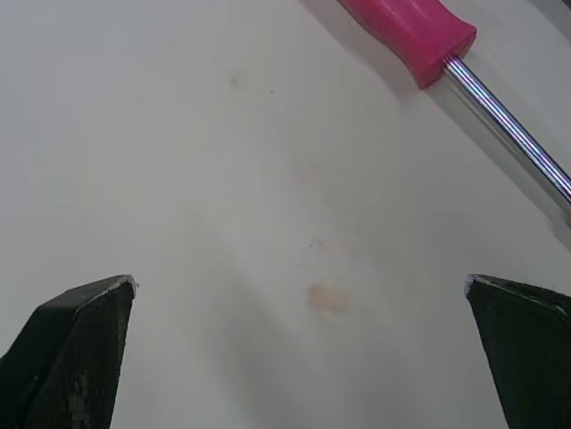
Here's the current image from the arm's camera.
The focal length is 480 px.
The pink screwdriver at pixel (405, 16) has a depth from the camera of one hundred forty-nine millimetres.
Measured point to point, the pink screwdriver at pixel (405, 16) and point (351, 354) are one hundred three millimetres apart.
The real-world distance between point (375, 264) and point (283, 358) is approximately forty-one millimetres.
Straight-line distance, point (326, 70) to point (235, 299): eighty-three millimetres.
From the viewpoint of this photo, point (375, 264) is one hundred fifty-two millimetres away.
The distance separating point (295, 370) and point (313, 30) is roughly one hundred fourteen millimetres.
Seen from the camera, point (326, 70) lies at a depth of one hundred sixty-eight millimetres.
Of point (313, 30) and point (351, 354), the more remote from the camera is point (313, 30).
